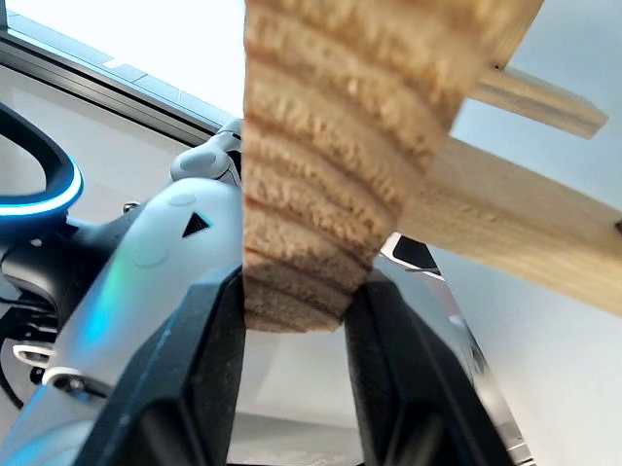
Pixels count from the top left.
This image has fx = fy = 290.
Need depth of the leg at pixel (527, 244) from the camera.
10.1 cm.
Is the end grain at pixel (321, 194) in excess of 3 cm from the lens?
Yes.
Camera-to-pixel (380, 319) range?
6.5 cm.
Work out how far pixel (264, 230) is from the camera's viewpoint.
6.9 cm.
